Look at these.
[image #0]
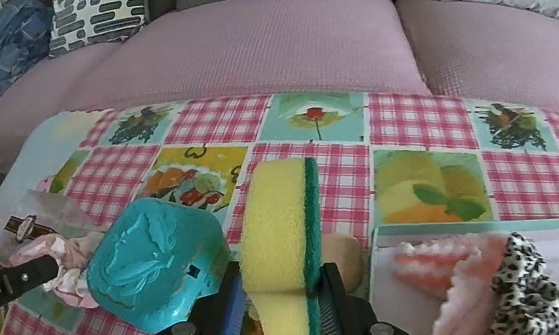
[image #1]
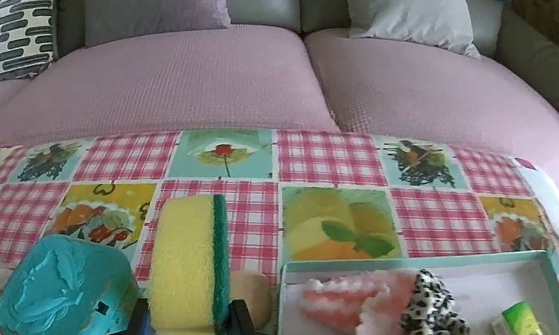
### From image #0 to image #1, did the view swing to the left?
No

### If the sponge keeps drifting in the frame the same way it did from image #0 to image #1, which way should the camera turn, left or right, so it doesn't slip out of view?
Left

